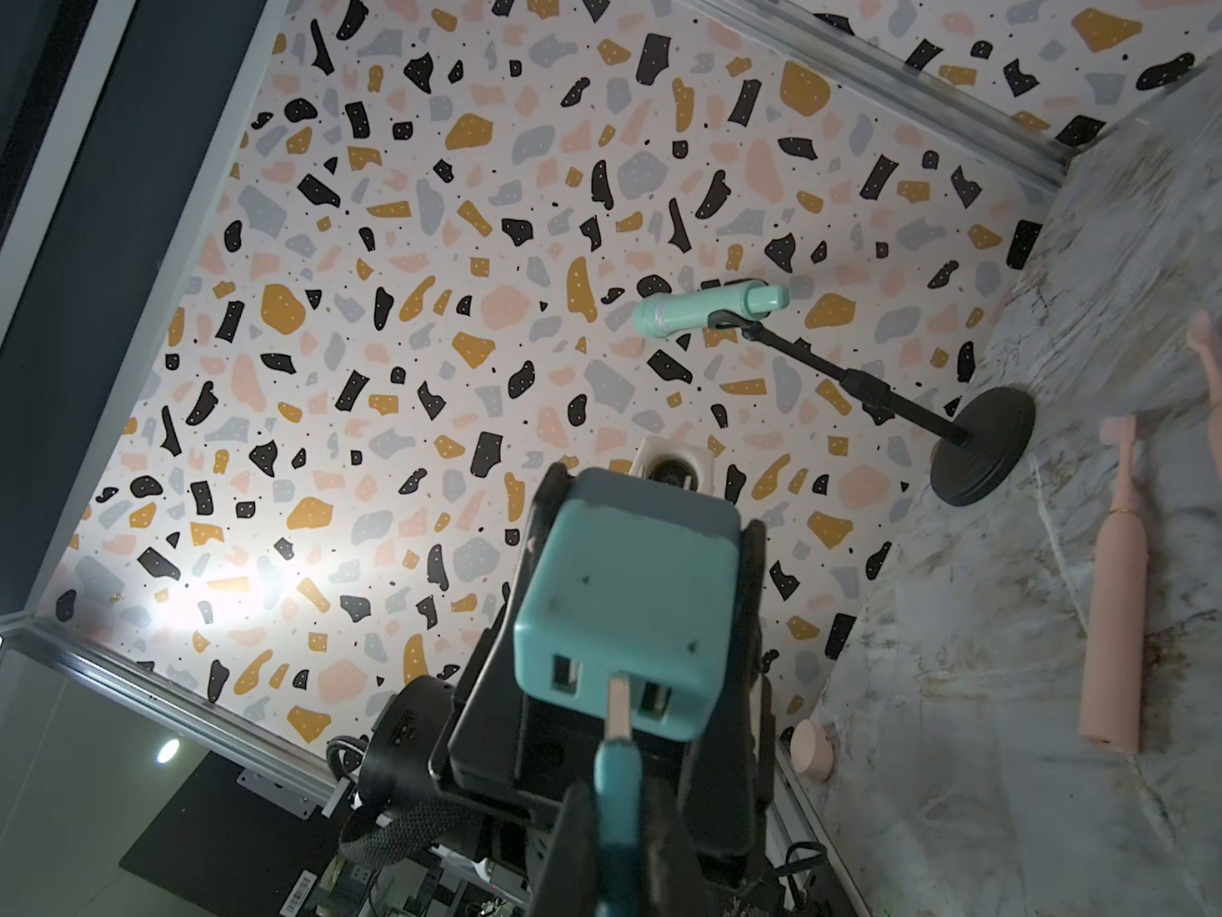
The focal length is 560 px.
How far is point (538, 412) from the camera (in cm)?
71.7
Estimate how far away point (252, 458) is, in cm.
73.0
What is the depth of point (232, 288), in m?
0.73
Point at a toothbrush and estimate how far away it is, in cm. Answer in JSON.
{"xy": [1113, 603], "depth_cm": 32.1}
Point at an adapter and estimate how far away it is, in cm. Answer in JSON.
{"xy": [625, 618], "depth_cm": 10.3}
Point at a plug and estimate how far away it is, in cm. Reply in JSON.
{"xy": [619, 714], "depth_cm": 9.7}
